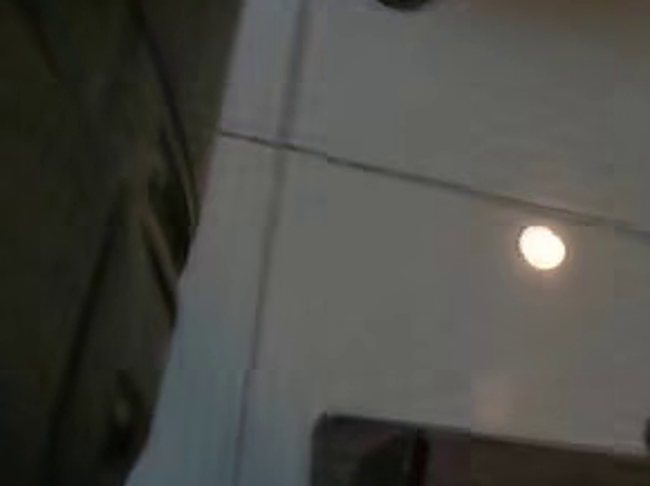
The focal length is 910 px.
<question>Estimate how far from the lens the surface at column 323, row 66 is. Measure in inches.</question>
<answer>23.3 in</answer>
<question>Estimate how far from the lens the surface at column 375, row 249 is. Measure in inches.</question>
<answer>25.5 in</answer>
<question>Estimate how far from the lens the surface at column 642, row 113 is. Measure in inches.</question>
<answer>22.1 in</answer>
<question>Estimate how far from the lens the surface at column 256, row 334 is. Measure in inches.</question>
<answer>27.6 in</answer>
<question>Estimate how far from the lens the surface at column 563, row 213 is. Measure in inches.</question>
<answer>23.8 in</answer>
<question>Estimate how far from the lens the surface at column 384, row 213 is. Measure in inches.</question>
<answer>24.9 in</answer>
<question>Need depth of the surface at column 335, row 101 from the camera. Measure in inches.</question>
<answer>23.7 in</answer>
